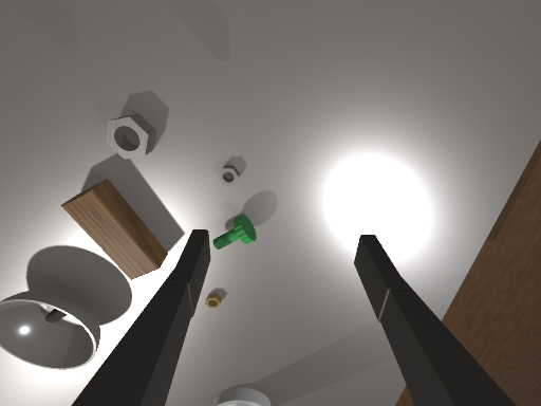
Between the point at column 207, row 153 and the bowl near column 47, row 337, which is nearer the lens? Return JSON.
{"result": "point at column 207, row 153"}
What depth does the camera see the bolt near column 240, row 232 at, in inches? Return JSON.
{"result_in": 9.7}
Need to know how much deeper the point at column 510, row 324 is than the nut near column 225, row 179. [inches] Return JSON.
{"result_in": 52.6}
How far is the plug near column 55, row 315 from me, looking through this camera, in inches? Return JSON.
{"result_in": 12.4}
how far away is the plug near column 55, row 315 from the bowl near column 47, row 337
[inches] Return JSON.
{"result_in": 2.1}
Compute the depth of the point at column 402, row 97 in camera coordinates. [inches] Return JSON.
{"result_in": 8.6}
